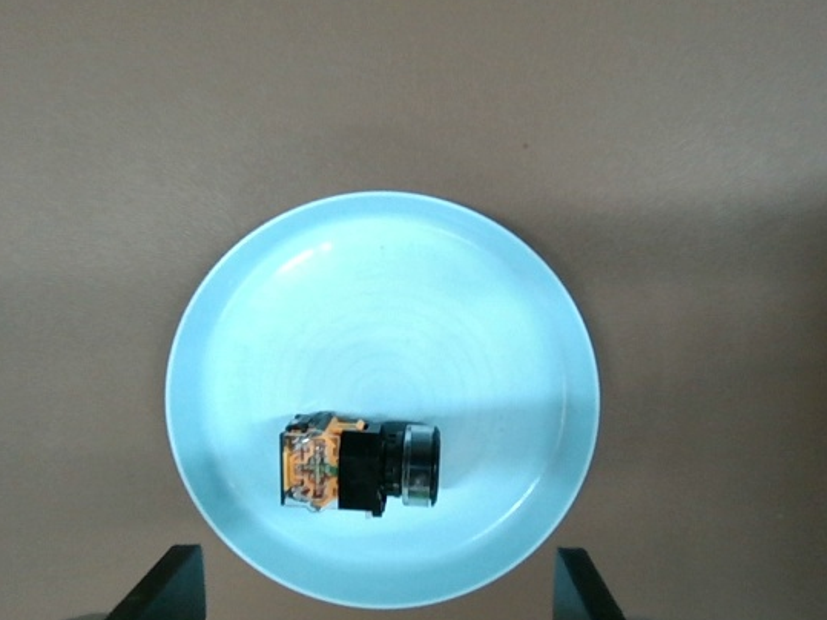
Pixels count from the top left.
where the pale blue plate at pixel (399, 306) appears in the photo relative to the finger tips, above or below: Above
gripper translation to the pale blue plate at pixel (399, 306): Right: 0.3 cm, up: 7.5 cm and forward: 10.3 cm
